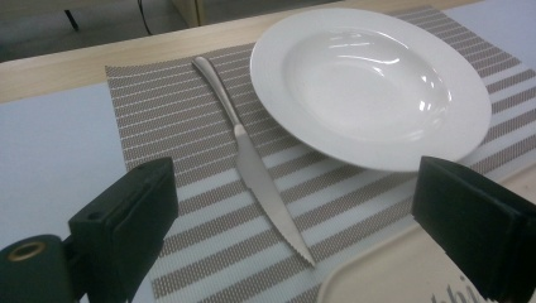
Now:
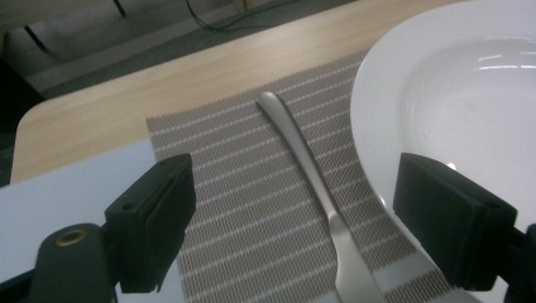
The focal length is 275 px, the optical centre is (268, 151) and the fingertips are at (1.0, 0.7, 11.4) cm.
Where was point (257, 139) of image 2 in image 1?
[190, 85]
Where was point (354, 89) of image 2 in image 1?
[252, 55]
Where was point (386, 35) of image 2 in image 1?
[274, 25]
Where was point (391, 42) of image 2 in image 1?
[280, 28]
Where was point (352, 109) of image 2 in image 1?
[250, 67]
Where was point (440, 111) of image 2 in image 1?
[315, 73]
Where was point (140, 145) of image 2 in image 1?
[98, 86]
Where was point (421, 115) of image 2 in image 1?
[301, 73]
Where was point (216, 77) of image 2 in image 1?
[163, 52]
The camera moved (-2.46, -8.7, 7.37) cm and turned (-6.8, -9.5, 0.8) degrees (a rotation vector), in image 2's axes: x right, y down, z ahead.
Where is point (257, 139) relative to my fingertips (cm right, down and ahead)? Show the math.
Match in image 1: (190, 85)
Lens distortion: small
Corrected for the turn = (190, 85) rotated by (6.8, 9.5, -0.8) degrees = (235, 53)
Disparity in y = 53 − 139 = -86 px
Pixels from centre = 53 − 151 = -98 px
Depth = (focal length × move down − pixels from centre × move ahead) / disparity = (275 × (-8.7) − (-98) × 7.37) / (-86) = (-2392.5 − (-722.26)) / (-86) = -1670.24 / (-86) = 19.4 cm
Right of the camera = (x − centre x) × depth / focal length = (257 − 268) × 19.4 / 275 = -0.8 cm
Down from the camera = (y − centre y) × depth / focal length = (139 − 151) × 19.4 / 275 = -0.8 cm
From the fingertips = (right, down, depth) − fingertips = (-0.8, -0.8, 19.4) − (1.0, 0.7, 11.4) = (-1.8, -1.5, 8.0) cm
Would closing now pinch that exact spot? no
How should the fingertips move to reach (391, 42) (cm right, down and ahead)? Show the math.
Match in image 1: (280, 28)
Lens distortion: small
Corrected for the turn = (280, 28) rotated by (6.8, 9.5, -0.8) degrees = (327, -17)
Disparity in x = 327 − 391 = -64 px
Pixels from centre = 327 − 268 = 59 px
Depth = (focal length × move right − pixels from centre × move ahead) / disparity = (275 × (-2.46) − 59 × 7.37) / (-64) = (-676.5 − 434.83) / (-64) = -1111.33 / (-64) = 17.4 cm
Right of the camera ≈ 7.8 cm
Down from the camera ≈ -7.0 cm
From the fingertips = (right, down, depth) − fingertips = (7.8, -7.0, 17.4) − (1.0, 0.7, 11.4) = (6.8, -7.7, 6.0) cm
Would closing now pinch that exact spot? no
